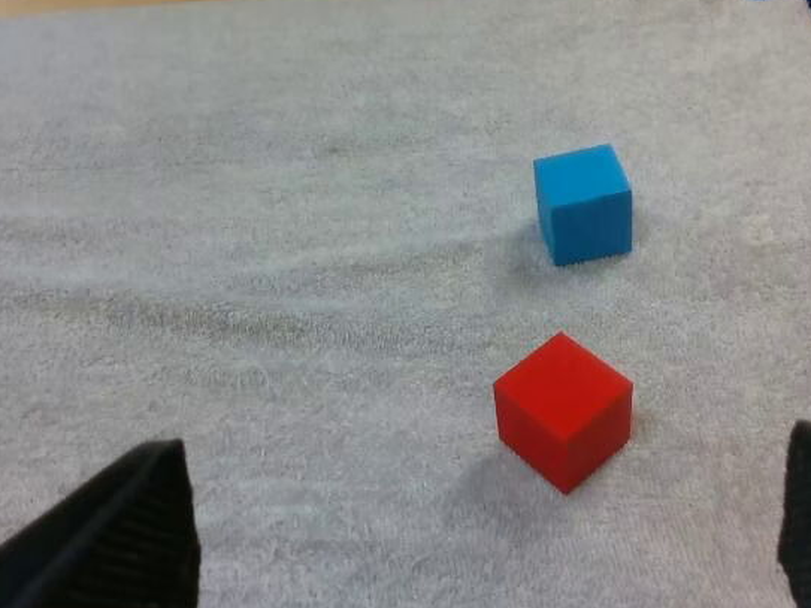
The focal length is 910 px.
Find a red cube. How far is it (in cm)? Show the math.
Position in the image: (562, 401)
Edge pixels: (514, 367), (614, 452)
Span in pixels = √((614 − 514)² + (452 − 367)²) = 131 px
Physical span ≈ 5.4 cm
Distance from the camera = focal length × physical span ÷ span in pixels = 910 × 5.4 ÷ 131 = 37.5 cm
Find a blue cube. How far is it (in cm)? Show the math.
Position in the image: (584, 199)
Edge pixels: (574, 152), (595, 258)
Span in pixels = √((595 − 574)² + (258 − 152)²) = 108 px
Physical span ≈ 5.4 cm
Distance from the camera = focal length × physical span ÷ span in pixels = 910 × 5.4 ÷ 108 = 45.5 cm
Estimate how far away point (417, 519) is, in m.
0.367
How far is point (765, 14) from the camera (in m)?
0.598
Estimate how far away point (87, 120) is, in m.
0.604
